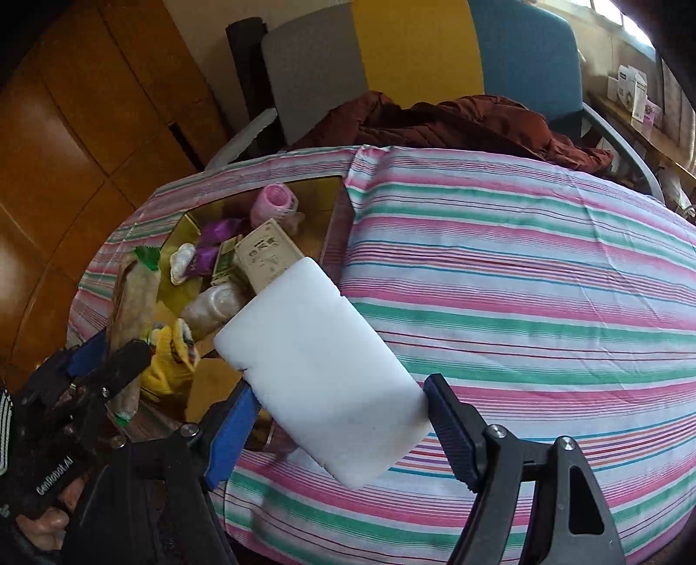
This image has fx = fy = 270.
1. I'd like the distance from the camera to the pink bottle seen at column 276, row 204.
11.2 inches
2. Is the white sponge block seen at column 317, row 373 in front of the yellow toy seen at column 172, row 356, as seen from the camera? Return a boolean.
true
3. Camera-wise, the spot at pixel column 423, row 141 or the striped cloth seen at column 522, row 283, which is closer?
the striped cloth seen at column 522, row 283
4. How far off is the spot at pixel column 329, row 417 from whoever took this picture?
4.0 inches
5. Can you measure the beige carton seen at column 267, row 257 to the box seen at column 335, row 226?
2.7 inches
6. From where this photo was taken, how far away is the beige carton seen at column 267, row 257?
9.3 inches
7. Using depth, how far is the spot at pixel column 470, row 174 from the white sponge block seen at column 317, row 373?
13.6 inches
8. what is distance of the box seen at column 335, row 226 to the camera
9.4 inches
